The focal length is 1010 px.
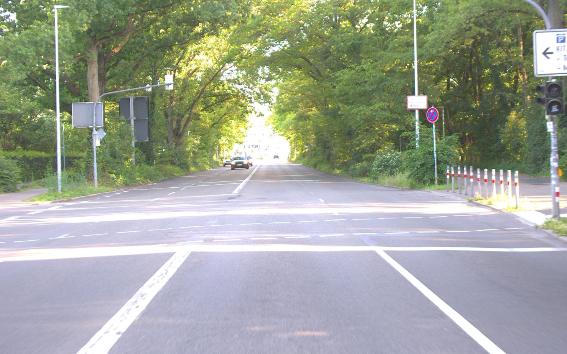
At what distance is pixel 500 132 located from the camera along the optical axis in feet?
211

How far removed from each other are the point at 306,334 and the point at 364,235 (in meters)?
10.4

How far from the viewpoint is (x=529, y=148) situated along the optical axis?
57.1m

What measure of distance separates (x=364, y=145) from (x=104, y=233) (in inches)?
1668

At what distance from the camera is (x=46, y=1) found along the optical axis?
217 ft

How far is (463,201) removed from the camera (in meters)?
31.3

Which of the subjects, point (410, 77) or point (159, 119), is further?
point (159, 119)

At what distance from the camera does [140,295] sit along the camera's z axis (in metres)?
11.1

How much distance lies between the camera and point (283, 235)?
1911cm

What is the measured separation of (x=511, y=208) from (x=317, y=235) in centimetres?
887

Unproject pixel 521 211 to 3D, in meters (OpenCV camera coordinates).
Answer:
(5.98, 0.93, 25.22)

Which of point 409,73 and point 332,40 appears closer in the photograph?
point 409,73

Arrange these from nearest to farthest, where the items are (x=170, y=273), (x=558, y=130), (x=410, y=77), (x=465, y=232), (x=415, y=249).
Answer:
(x=170, y=273) < (x=415, y=249) < (x=465, y=232) < (x=558, y=130) < (x=410, y=77)

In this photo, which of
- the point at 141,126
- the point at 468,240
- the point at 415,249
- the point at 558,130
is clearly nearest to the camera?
the point at 415,249

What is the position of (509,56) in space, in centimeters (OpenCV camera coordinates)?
(1307, -666, 5793)

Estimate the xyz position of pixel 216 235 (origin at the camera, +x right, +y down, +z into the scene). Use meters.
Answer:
(-1.23, 1.17, 19.16)

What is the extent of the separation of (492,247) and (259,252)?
13.3 feet

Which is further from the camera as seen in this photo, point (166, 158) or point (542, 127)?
point (166, 158)

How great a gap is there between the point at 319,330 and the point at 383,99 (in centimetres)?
4789

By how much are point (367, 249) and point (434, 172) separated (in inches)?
996

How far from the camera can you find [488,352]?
311 inches

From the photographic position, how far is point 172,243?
1805 cm

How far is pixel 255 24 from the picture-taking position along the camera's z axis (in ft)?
227
